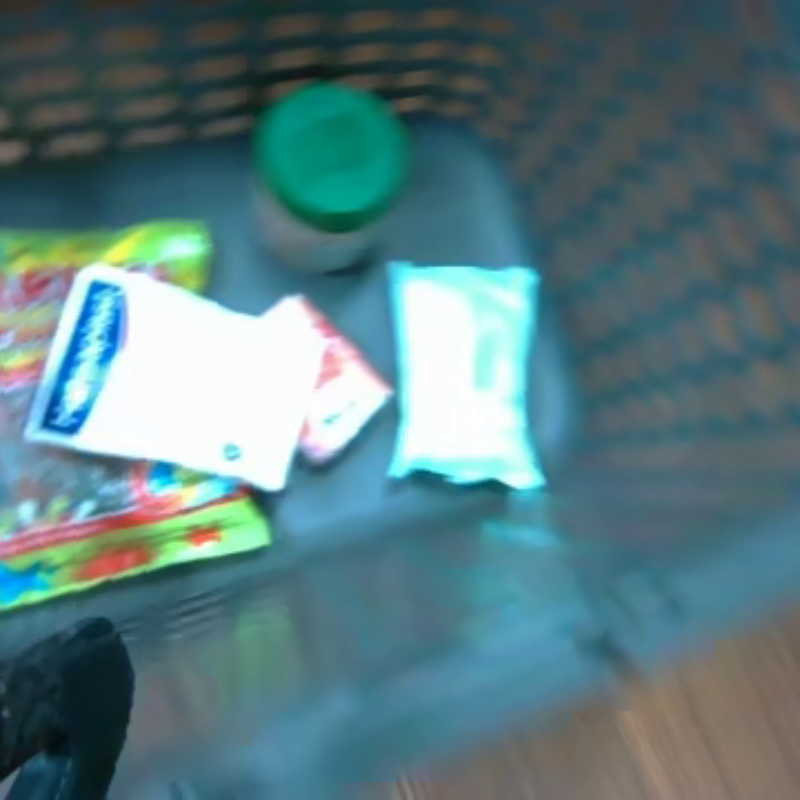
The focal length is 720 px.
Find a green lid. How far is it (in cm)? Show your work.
Position in the image: (332, 145)
Edge pixels: (280, 100), (386, 206)
Size in pixels = sqrt((386 - 280)**2 + (206 - 100)**2) = 150 px
Actual size ~ 6.7 cm
Depth = focal length * actual size / size in pixels = 720 * 6.7 / 150 = 32.2 cm
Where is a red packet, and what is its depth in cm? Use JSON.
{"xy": [352, 390], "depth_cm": 37.4}
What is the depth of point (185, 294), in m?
0.365
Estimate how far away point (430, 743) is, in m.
0.152
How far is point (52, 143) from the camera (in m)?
0.347
